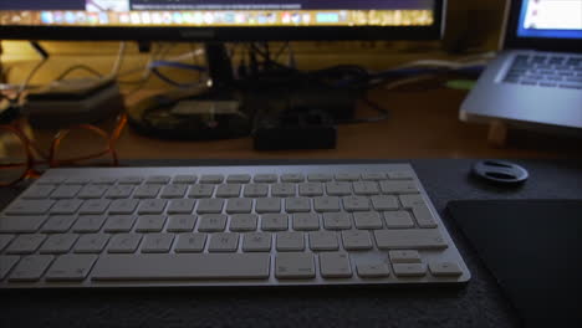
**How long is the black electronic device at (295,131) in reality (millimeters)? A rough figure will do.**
67

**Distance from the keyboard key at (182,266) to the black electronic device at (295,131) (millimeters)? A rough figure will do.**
173

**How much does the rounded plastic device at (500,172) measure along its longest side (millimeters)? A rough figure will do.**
40

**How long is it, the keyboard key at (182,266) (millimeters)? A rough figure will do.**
94

